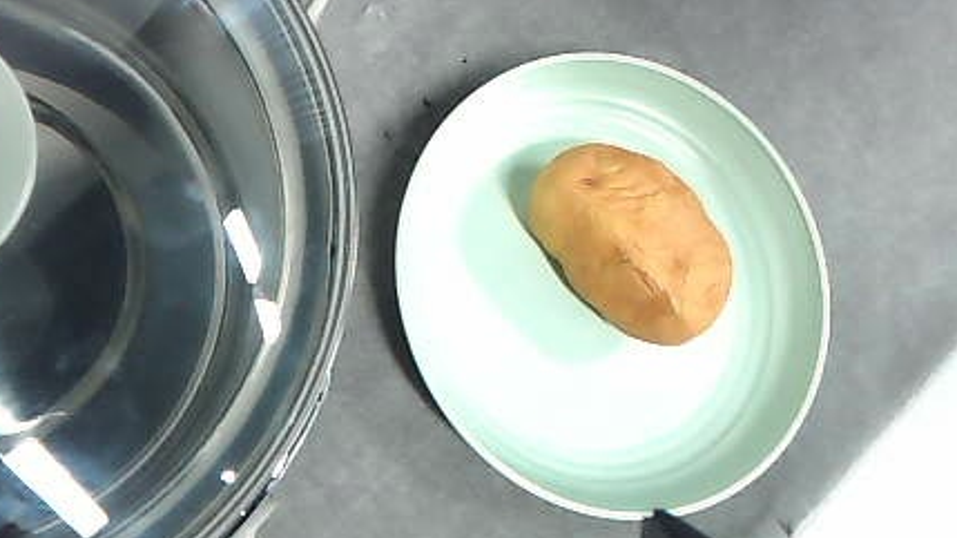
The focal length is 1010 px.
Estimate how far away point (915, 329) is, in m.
0.497
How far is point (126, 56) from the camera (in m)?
0.367
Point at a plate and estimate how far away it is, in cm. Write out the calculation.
Position in the image: (614, 425)
Edge pixels: (588, 54), (637, 516)
Size in pixels = √((637 − 588)² + (516 − 54)²) = 465 px
Actual size ≈ 20.2 cm
Depth = focal length × actual size ÷ size in pixels = 1010 × 20.2 ÷ 465 = 43.9 cm
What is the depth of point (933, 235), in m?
0.510
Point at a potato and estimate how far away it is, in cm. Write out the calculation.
Position in the image: (632, 239)
Edge pixels: (553, 160), (714, 321)
Size in pixels = √((714 − 553)² + (321 − 160)²) = 228 px
Actual size ≈ 9.5 cm
Depth = focal length × actual size ÷ size in pixels = 1010 × 9.5 ÷ 228 = 42.1 cm
